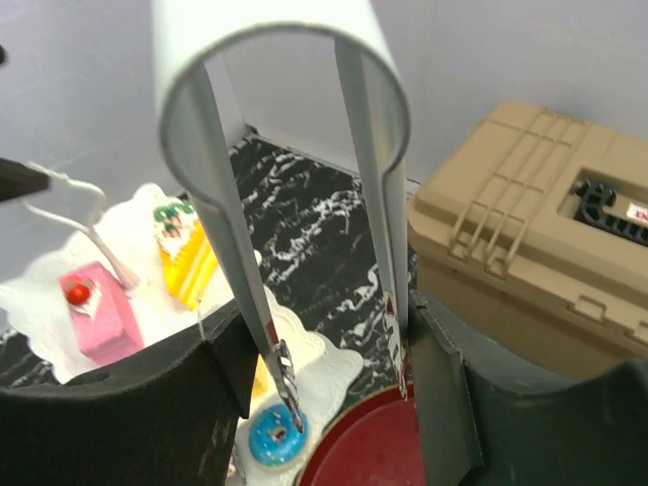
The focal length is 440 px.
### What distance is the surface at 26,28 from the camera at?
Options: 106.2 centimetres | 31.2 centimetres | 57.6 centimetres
57.6 centimetres

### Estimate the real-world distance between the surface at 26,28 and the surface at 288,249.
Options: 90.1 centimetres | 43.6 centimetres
43.6 centimetres

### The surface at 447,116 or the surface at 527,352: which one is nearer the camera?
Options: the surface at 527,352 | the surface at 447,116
the surface at 527,352

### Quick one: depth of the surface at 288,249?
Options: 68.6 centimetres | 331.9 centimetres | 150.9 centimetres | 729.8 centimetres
68.6 centimetres

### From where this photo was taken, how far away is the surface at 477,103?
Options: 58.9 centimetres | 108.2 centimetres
58.9 centimetres

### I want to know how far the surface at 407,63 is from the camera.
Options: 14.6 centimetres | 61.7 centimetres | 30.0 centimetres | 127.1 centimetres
61.7 centimetres

